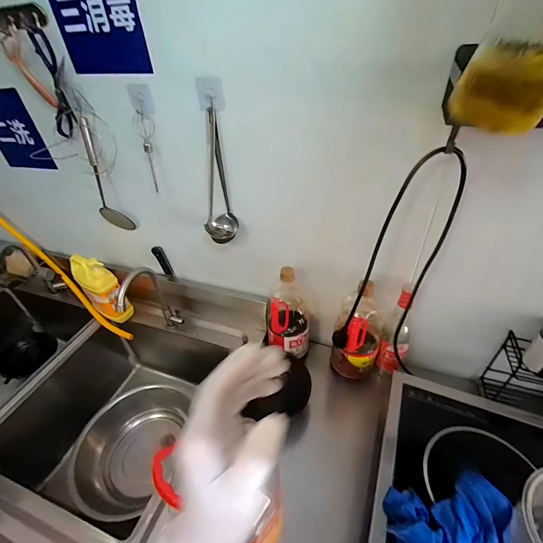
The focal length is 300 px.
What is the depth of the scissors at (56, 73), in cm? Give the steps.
Opposite edges: (36, 25), (71, 138)
Real size across the line of sight ~ 26.7 cm
Size in the image = sqrt((71 - 36)**2 + (138 - 25)**2) = 118 px
Depth = focal length * real size / size in the image = 300 * 26.7 / 118 = 67.9 cm
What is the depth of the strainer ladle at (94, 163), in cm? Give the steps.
Opposite edges: (78, 118), (131, 230)
Real size across the line of sight ~ 32.9 cm
Size in the image = sqrt((131 - 78)**2 + (230 - 118)**2) = 124 px
Depth = focal length * real size / size in the image = 300 * 32.9 / 124 = 79.6 cm
